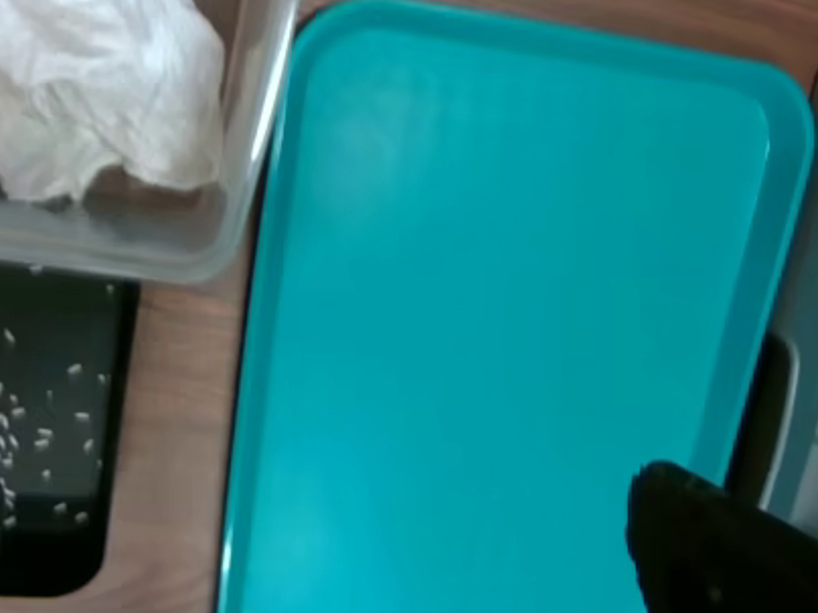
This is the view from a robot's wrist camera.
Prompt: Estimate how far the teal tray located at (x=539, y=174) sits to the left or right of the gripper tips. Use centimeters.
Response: 11.9 right

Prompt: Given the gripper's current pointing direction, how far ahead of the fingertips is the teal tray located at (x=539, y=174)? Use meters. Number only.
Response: 0.267

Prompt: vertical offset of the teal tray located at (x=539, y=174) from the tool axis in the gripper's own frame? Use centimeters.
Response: 4.5 down

